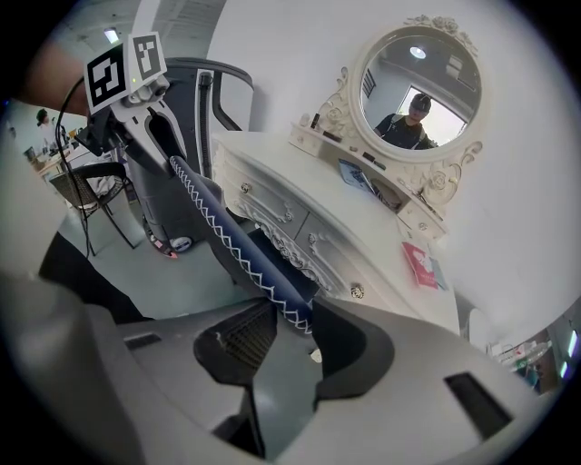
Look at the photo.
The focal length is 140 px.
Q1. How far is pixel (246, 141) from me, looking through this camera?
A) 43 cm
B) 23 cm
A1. A)

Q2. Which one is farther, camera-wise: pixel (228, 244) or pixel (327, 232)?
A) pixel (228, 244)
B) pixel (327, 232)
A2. B)

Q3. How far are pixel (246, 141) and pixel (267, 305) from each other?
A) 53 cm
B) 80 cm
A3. A)

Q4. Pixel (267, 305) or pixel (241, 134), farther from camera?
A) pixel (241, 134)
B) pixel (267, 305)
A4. A)

